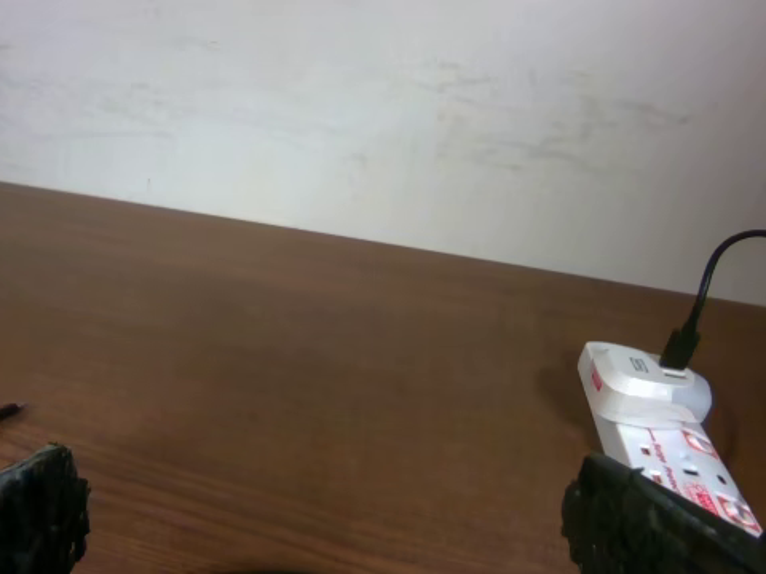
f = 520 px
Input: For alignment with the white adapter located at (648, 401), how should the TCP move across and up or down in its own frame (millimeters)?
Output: Right 200 mm, down 131 mm
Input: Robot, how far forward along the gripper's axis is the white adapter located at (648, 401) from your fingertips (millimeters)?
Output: 196 mm
